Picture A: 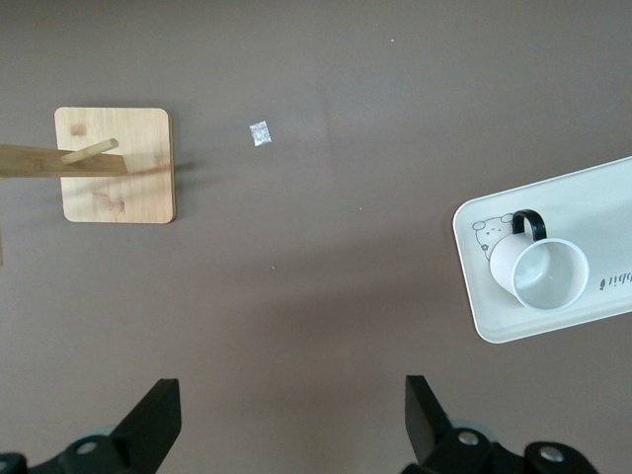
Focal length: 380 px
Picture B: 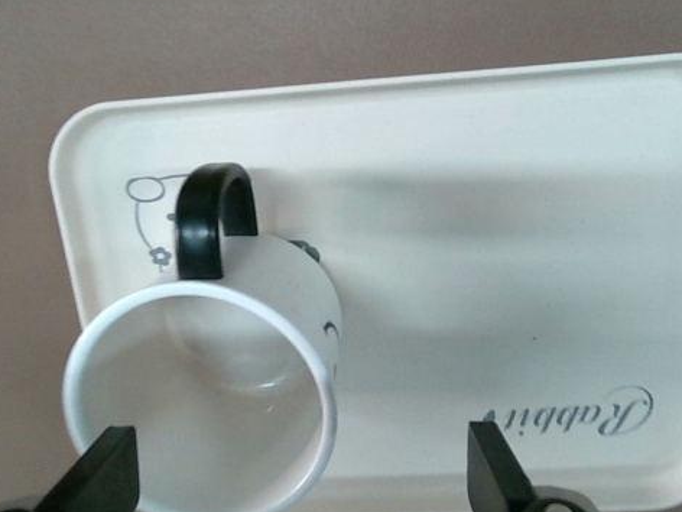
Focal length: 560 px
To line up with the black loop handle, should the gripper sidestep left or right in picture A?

Right

